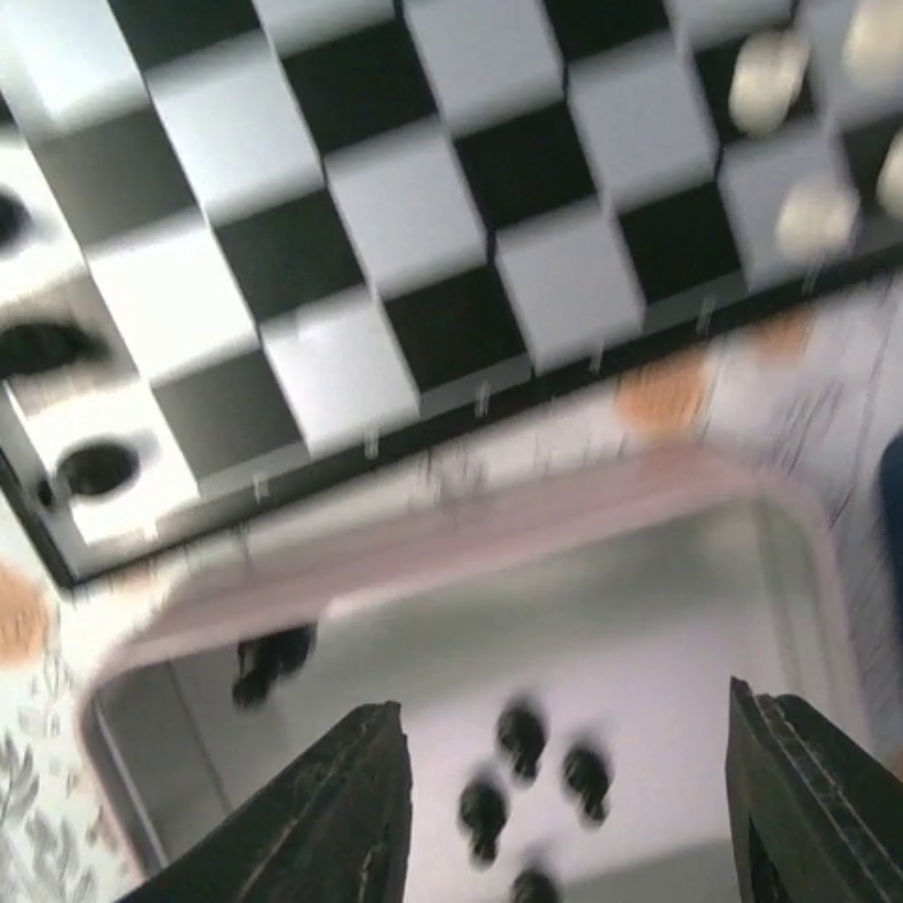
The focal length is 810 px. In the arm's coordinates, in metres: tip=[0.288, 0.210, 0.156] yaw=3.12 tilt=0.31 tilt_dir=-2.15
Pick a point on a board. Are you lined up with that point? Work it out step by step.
Board: at (397, 211)
Spot straight below the gripper: (518, 516)
Gap right in the picture ≈ -0.028 m
Gap up in the picture ≈ 0.075 m
Picture right, in the arm's axes = (cos(yaw), sin(yaw)) = (cos(3.12), sin(3.12)) = (-1.000, 0.022)
Picture up, in the arm's axes = (-sin(yaw), cos(yaw)) = (-0.022, -1.000)
Move = gap right · picture right + gap up · picture up = -0.028 · (-1.000, 0.022) + 0.075 · (-0.022, -1.000) = (0.026, -0.076) m
New position = tip + move = (0.288, 0.210) + (0.026, -0.076) = (0.314, 0.134) m
Distance to move = √(0.026² + (-0.076)²) = 0.080 m
Lined up (within 0.02 m)? 0.080 ≥ 0.02, so no
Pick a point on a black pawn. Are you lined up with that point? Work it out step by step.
Black pawn: at (518, 732)
Spot straight below the gripper: (518, 516)
Gap right in the picture ≈ 0.000 m
Gap up in the picture ≈ -0.076 m
Picture right, in the arm's axes = (cos(yaw), sin(yaw)) = (cos(3.12), sin(3.12)) = (-1.000, 0.022)
Picture up, in the arm's axes = (-sin(yaw), cos(yaw)) = (-0.022, -1.000)
Move = gap right · picture right + gap up · picture up = 0.000 · (-1.000, 0.022) + (-0.076) · (-0.022, -1.000) = (0.002, 0.076) m
New position = tip + move = (0.288, 0.210) + (0.002, 0.076) = (0.290, 0.286) m
Distance to move = √(0.002² + 0.076²) = 0.076 m
Lined up (within 0.02 m)? 0.076 ≥ 0.02, so no
